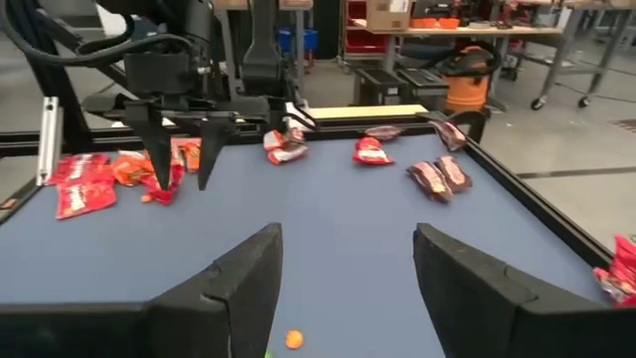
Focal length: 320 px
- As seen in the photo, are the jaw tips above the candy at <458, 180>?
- no
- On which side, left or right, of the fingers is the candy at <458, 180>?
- right
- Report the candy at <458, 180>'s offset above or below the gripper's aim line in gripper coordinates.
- 11.7 cm down
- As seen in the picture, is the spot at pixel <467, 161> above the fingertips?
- yes
